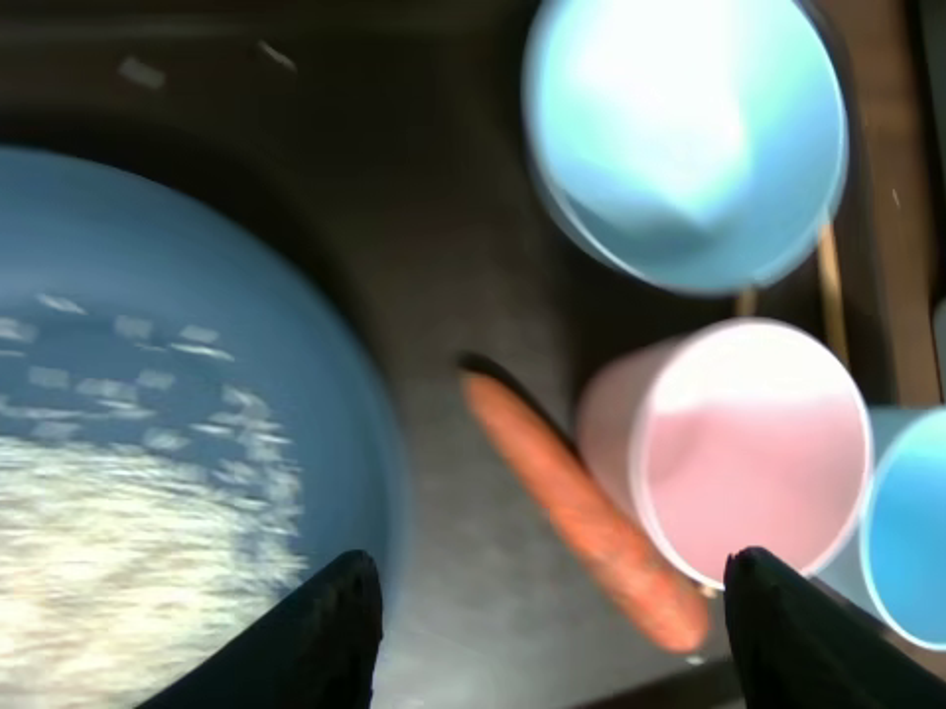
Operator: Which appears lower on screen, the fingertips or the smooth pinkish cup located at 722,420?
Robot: the fingertips
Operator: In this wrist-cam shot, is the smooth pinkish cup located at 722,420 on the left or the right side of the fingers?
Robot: right
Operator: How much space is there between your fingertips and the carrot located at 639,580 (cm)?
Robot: 14.8 cm
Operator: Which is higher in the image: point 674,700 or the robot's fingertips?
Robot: the robot's fingertips
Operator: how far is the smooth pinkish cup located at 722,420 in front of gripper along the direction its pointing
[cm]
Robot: 13.4 cm
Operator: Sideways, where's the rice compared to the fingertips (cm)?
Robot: left 14.0 cm
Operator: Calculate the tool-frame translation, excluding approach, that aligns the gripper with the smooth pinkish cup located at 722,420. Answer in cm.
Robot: right 6.3 cm and down 5.5 cm
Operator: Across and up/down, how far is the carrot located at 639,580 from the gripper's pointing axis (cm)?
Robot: right 3.1 cm and down 10.3 cm
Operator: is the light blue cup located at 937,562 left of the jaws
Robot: no
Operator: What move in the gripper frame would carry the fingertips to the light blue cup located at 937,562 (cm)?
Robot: right 13.6 cm, down 9.3 cm and forward 10.0 cm
